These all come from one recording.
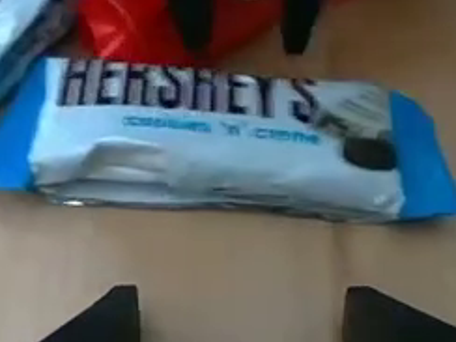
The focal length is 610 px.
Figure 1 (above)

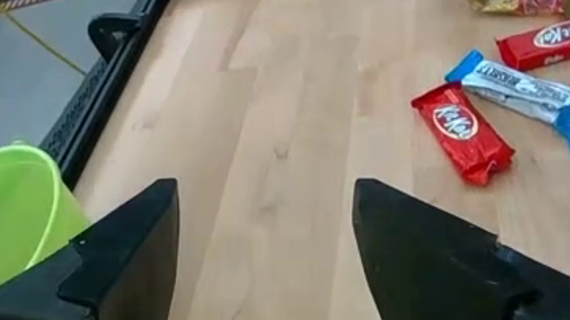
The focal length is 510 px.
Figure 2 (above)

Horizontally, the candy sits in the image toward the right.
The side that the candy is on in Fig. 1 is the left.
